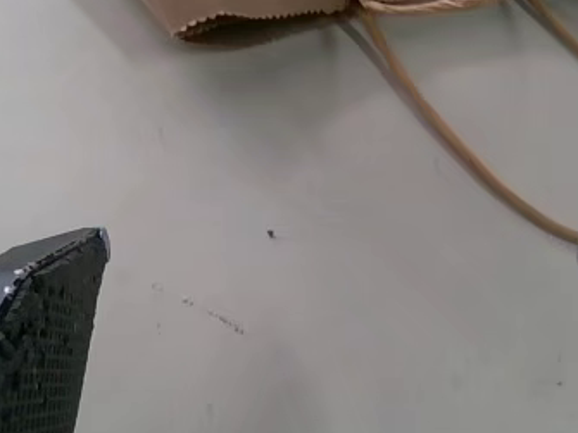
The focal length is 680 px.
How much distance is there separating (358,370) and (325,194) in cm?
4.4

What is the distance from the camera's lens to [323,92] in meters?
0.18

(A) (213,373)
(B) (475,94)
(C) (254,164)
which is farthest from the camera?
(B) (475,94)

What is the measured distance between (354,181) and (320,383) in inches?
2.12

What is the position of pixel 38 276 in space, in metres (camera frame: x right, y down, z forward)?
(-0.028, 0.007, 0.074)

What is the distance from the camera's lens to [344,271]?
0.499 ft

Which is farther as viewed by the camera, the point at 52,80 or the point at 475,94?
the point at 475,94

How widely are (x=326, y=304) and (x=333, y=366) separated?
0.046 feet

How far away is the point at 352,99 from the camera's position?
0.604 ft

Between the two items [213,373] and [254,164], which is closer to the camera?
[213,373]

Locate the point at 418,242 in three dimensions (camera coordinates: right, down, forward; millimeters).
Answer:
(31, 6, 164)

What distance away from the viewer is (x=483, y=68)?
0.687ft

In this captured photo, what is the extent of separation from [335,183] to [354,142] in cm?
1.6

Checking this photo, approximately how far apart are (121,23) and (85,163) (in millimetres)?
47

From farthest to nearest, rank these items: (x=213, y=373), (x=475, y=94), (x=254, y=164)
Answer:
(x=475, y=94) > (x=254, y=164) > (x=213, y=373)

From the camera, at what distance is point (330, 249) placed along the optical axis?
15.5cm

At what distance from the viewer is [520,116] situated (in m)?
0.20

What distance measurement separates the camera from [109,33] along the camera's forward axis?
0.561 ft

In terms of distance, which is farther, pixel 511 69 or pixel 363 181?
pixel 511 69

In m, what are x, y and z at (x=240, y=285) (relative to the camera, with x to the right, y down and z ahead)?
(-0.010, 0.014, 0.142)

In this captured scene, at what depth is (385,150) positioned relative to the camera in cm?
17.8

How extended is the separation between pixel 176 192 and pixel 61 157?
2.6 cm

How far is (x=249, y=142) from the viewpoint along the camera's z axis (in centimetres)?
16.5
